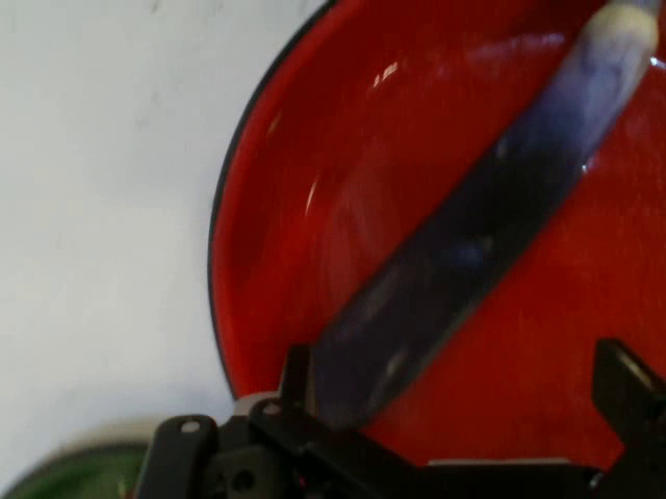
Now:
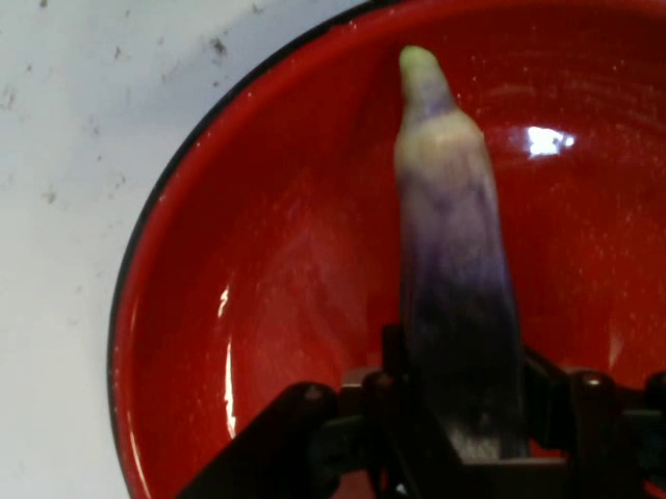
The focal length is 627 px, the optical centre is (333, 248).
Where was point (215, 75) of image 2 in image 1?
out of view
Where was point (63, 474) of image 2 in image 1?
[97, 248]
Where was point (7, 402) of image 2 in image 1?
[66, 176]
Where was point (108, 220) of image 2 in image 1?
[196, 39]
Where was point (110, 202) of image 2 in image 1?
[202, 23]
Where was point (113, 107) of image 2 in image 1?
out of view
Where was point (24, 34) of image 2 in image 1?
out of view
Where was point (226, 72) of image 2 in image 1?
out of view
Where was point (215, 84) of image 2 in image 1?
out of view
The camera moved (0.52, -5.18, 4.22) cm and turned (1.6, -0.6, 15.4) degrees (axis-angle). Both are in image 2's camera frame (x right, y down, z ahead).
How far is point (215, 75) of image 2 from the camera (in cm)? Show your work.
Match in image 1: out of view, so can't triangulate
Depth: about 20.6 cm
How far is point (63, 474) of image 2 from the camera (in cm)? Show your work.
Match in image 1: (97, 248)
Lens distortion: small
With the camera's turn undone = (97, 248) rotated by (-1.6, 0.6, -15.4) degrees = (115, 327)
Disparity in y = 327 - 474 = -147 px
Pixels from centre = 327 - 248 = 79 px
Depth = (focal length * move down - pixels from centre * move ahead) / disparity = (627 * (-5.18) - 79 * 4.22) / (-147) = (-3247.86 - 333.38) / (-147) = -3581.24 / (-147) = 24.4 cm
